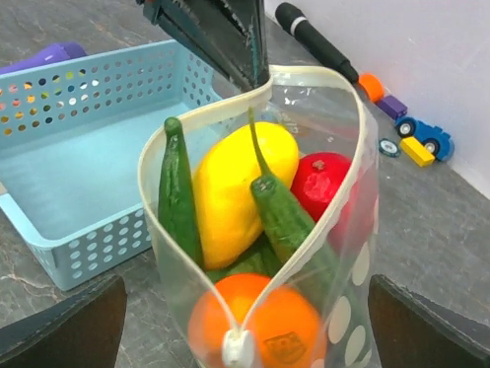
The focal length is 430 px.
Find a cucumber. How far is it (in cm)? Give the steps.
Position in the image: (175, 198)
Endpoints: (159, 196), (193, 191)
Apparent size = sqrt((193 - 159)**2 + (196 - 191)**2) = 34 px
Actual size ~ 2.0 cm
Depth = focal length * actual size / apparent size = 430 * 2.0 / 34 = 25.3 cm
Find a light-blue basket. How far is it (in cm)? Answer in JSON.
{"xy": [51, 124], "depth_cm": 47.5}
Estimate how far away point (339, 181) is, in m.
0.262
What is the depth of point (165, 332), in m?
0.374
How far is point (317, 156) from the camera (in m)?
0.277
